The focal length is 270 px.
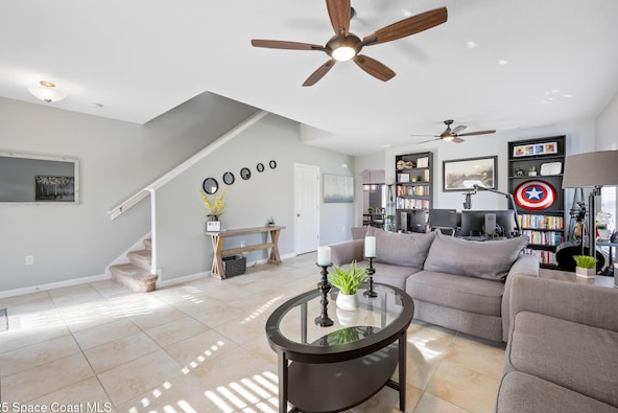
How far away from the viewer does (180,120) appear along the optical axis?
16.1 ft

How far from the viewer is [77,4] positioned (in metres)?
1.79

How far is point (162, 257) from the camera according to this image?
3873 millimetres

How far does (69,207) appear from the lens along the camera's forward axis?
3.86 metres

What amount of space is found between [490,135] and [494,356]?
4.61m

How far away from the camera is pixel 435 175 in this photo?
608cm

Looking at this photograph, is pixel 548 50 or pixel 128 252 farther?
pixel 128 252

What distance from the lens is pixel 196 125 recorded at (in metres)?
5.10

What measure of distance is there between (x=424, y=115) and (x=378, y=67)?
2382 mm

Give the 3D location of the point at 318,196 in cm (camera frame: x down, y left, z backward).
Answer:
(-26, -24, -670)

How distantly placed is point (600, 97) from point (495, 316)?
3409 mm

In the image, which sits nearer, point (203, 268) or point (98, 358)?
point (98, 358)

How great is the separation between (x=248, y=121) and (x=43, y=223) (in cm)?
339

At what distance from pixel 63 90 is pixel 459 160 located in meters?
6.63

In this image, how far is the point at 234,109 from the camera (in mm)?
5579

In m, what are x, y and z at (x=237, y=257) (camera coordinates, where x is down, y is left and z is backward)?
(0.88, 1.23, -4.62)

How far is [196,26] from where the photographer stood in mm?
2021

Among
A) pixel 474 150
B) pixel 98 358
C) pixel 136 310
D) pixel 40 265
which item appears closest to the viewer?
pixel 98 358

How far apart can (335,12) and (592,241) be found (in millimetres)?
2638

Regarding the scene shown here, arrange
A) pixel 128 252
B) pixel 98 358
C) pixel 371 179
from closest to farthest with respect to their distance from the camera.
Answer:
pixel 98 358 < pixel 128 252 < pixel 371 179

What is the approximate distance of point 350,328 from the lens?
1.67 m

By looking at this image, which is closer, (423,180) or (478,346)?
(478,346)

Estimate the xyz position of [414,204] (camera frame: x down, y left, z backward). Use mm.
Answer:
(-52, -2490, -6394)
